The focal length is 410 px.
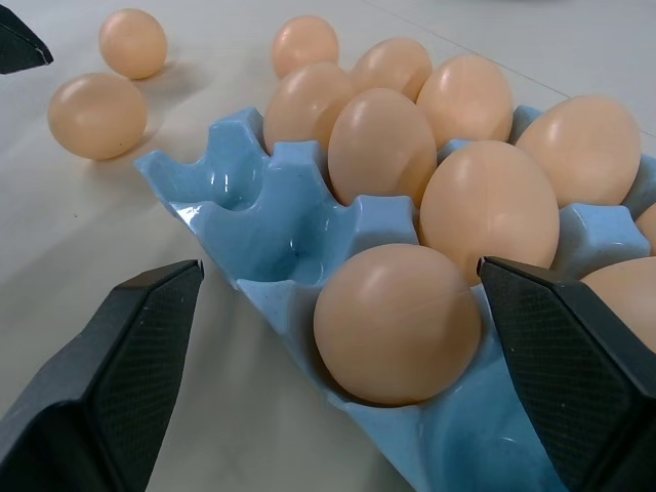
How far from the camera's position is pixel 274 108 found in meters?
0.18

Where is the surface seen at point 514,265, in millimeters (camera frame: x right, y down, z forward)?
(43, 5, 89)

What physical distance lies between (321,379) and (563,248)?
3.52 inches

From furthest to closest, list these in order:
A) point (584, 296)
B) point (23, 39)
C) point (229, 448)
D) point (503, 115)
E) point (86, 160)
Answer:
point (86, 160), point (503, 115), point (23, 39), point (229, 448), point (584, 296)

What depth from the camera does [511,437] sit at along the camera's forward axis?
9.9cm

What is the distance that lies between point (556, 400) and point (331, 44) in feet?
0.80

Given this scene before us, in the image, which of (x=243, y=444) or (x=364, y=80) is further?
(x=364, y=80)

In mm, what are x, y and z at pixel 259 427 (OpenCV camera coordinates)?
(-18, 55, 121)

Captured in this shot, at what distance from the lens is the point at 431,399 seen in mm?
97

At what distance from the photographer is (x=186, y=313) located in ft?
0.30

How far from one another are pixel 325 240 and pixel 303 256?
0.47 inches

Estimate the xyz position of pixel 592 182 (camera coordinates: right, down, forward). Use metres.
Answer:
(0.097, -0.022, 0.143)

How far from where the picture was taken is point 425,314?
0.303 feet

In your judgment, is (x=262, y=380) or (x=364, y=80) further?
(x=364, y=80)

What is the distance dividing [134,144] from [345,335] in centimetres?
18.5

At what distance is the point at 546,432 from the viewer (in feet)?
0.24

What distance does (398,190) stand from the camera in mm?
146

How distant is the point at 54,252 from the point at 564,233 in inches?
7.94

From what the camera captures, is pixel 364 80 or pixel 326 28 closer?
pixel 364 80

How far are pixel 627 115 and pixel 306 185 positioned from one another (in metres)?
0.12

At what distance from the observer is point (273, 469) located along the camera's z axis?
0.370 feet

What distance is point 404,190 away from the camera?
5.77 inches

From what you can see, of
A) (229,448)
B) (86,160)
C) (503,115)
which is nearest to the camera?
(229,448)
